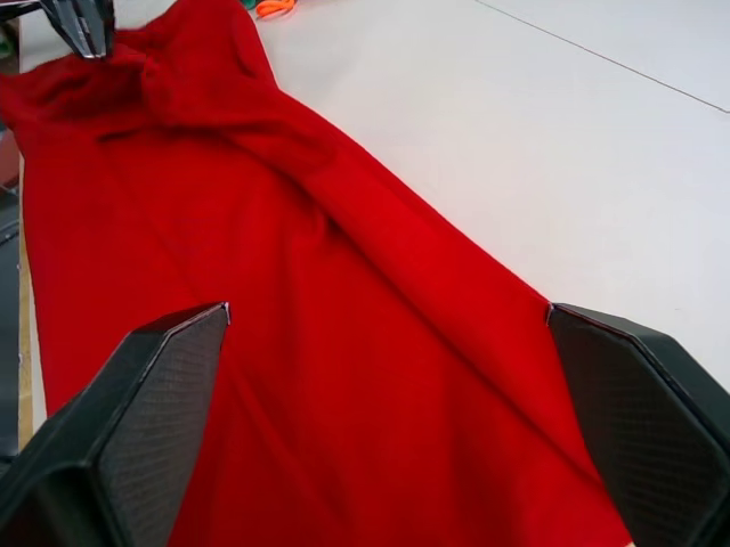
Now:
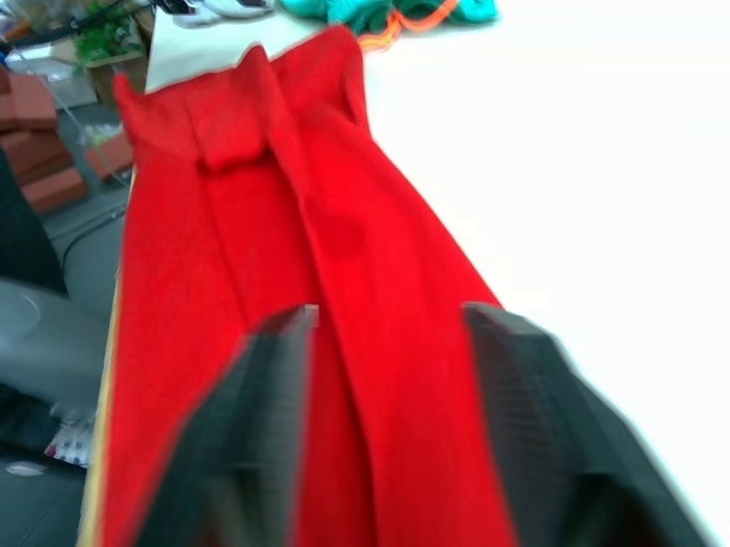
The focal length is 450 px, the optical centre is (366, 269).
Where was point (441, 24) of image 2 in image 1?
out of view
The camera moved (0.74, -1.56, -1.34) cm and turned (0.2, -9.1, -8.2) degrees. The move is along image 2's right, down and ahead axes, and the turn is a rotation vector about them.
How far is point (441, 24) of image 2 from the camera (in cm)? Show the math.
Match in image 1: out of view, so can't triangulate
Depth by eye ≈ 45.0 cm
